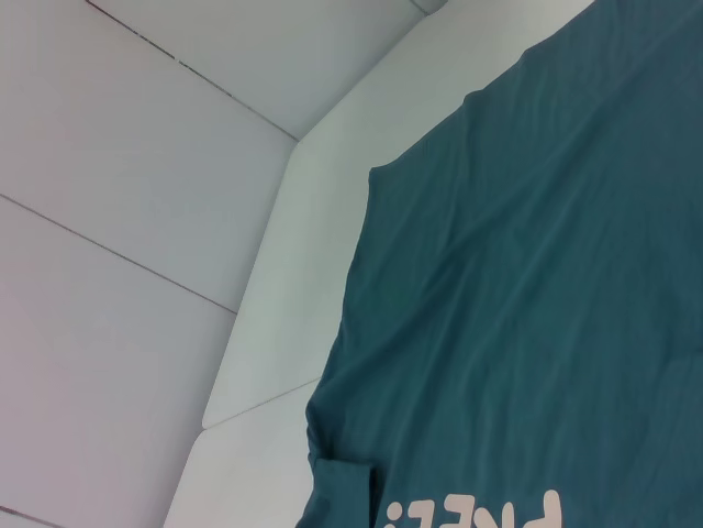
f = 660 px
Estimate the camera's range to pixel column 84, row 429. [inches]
36.4
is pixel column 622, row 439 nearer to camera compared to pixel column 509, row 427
Yes
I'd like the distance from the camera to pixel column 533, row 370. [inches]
17.9
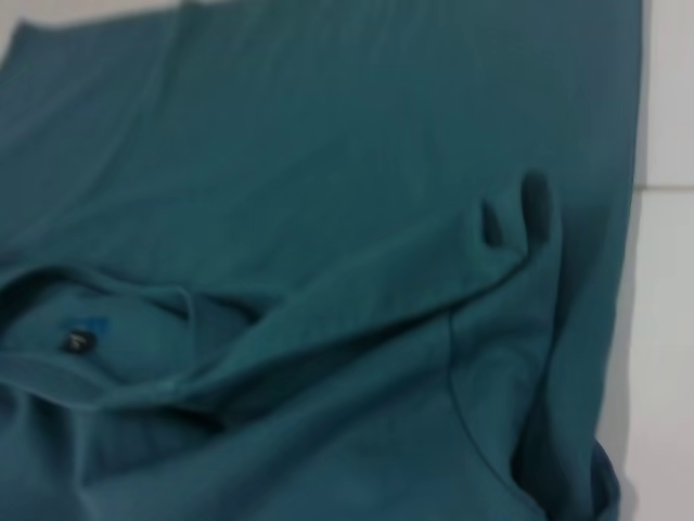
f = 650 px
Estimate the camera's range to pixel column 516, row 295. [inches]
11.8
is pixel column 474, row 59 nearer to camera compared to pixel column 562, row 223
No
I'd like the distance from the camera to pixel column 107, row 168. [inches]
17.9
